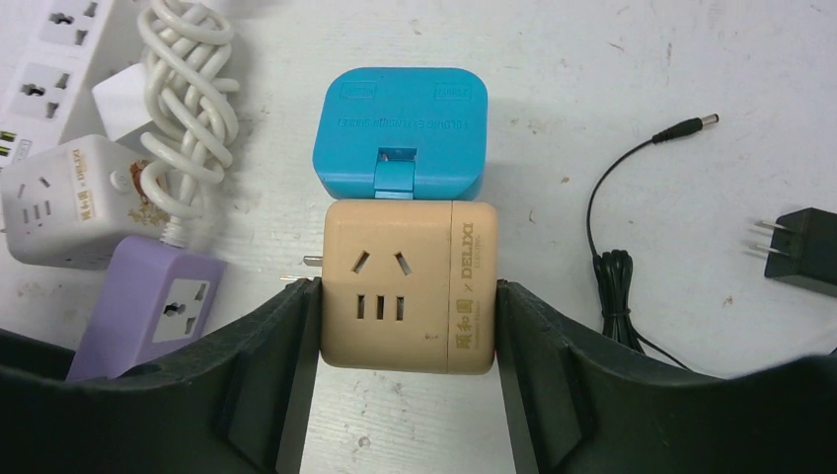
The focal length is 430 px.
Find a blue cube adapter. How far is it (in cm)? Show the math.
Position in the image: (399, 147)
Edge pixels: (318, 131), (486, 135)
Size in pixels = √((486 - 318)² + (135 - 131)²) = 168 px
Actual size ≈ 6.3 cm
Distance from the camera = focal length × actual size / size in pixels = 430 × 6.3 / 168 = 16.1 cm
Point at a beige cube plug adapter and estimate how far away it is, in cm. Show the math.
Position in the image: (411, 249)
Edge pixels: (322, 284), (494, 288)
Size in pixels = √((494 - 322)² + (288 - 284)²) = 172 px
Actual size ≈ 5.5 cm
Distance from the camera = focal length × actual size / size in pixels = 430 × 5.5 / 172 = 13.8 cm
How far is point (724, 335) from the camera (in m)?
0.223
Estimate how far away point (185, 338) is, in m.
0.238
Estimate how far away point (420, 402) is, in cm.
23.5
